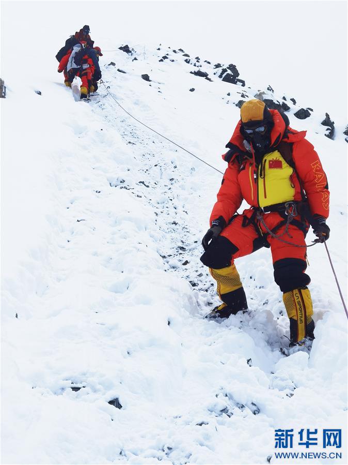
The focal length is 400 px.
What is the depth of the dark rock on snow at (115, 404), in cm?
278.7
